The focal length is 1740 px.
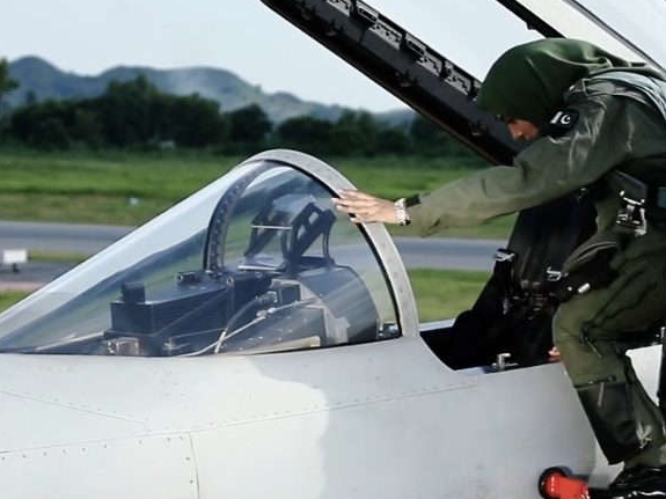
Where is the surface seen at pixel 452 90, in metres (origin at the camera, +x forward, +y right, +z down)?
(6.47, 0.45, -0.59)

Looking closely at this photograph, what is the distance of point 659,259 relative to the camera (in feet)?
16.8

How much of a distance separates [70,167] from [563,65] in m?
55.3

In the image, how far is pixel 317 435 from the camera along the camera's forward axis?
16.4ft

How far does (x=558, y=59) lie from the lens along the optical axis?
5.36m

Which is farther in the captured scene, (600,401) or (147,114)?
(147,114)

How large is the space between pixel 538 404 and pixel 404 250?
86.8ft

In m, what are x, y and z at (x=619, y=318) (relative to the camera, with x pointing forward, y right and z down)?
(5.20, 0.86, 0.21)

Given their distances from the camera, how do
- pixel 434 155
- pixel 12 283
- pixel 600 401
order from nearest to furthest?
1. pixel 600 401
2. pixel 12 283
3. pixel 434 155

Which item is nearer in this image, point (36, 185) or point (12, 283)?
point (12, 283)

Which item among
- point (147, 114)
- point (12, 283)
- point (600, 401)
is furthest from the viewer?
point (147, 114)

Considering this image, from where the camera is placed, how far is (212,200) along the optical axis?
5621mm

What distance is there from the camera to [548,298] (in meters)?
5.91

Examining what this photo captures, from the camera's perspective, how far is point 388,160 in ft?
158

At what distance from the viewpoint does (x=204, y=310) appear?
5.30 meters

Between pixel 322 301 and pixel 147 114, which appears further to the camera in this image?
pixel 147 114

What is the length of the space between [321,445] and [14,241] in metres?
28.5

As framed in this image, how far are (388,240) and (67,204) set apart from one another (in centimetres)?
3883

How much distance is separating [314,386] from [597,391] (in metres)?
0.84

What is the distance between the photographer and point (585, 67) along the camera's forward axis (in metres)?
5.35

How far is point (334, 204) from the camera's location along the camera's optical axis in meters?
5.43

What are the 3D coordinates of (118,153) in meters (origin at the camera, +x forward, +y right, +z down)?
(69.03, -8.47, -3.81)

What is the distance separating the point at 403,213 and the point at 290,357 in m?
0.56
